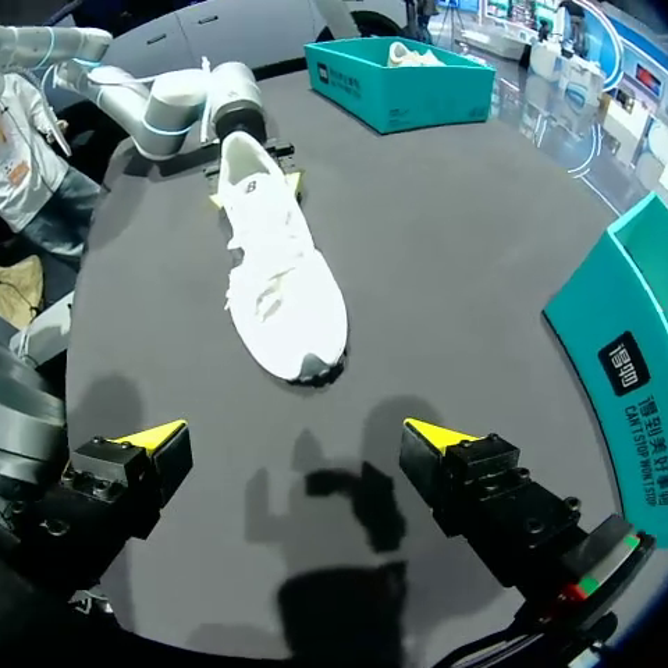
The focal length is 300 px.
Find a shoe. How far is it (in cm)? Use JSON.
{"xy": [284, 305], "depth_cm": 24.9}
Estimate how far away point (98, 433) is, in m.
0.288
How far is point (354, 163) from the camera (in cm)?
42.1
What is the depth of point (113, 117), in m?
0.419
